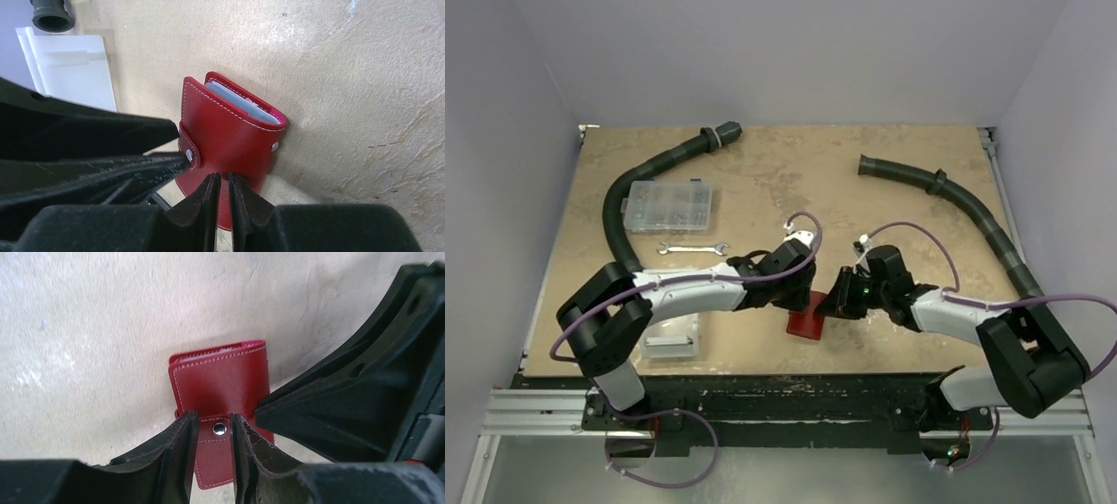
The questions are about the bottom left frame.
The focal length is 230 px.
From this vantage point, how far off is the closed red card holder located at (221,380), in inches?

6.3 inches

From this vantage point, how far off is the point at (296,436), in inches?

5.9 inches

From this vantage point, how far off is the point at (248,389), in inches?

6.6 inches

